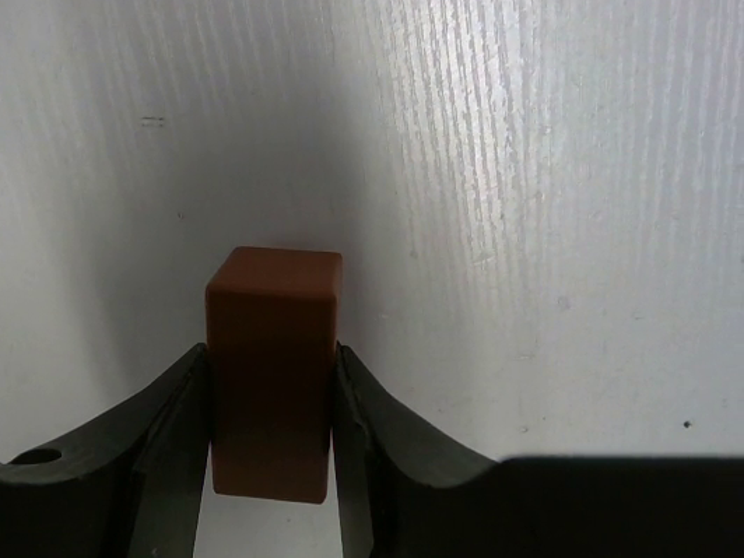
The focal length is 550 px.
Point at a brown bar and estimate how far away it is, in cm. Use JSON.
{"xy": [273, 383], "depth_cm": 12.9}
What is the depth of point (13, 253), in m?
0.160
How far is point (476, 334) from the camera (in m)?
0.156
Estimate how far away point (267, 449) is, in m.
0.136
